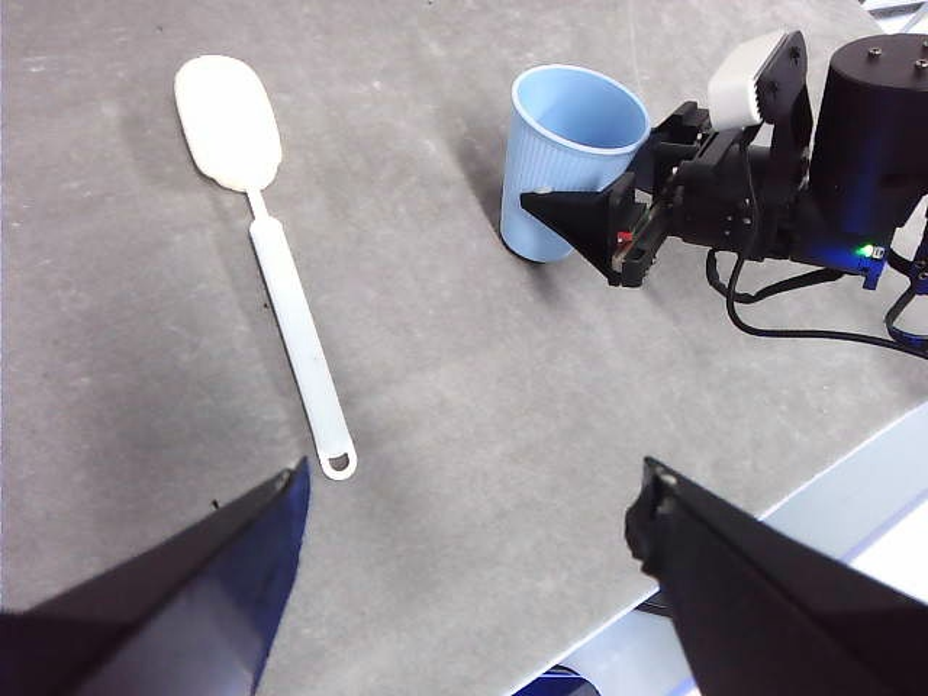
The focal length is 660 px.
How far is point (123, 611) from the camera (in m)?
0.078
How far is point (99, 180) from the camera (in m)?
0.409
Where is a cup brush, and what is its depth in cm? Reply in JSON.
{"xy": [296, 348], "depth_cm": 37.3}
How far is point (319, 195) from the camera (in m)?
0.454
